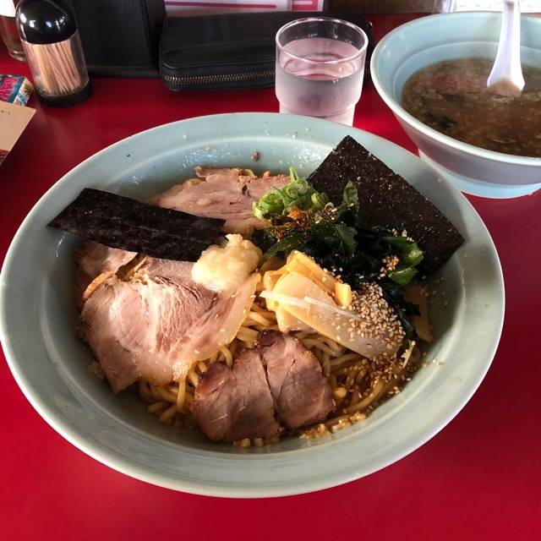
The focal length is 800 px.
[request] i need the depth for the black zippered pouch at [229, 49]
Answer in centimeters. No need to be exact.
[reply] 64 centimeters
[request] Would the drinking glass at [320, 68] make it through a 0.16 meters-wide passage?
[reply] yes
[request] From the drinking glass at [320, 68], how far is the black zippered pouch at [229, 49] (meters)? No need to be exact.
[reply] 0.09 meters
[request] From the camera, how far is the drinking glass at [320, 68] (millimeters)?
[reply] 578 millimeters
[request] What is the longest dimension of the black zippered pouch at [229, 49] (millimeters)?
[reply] 169 millimeters
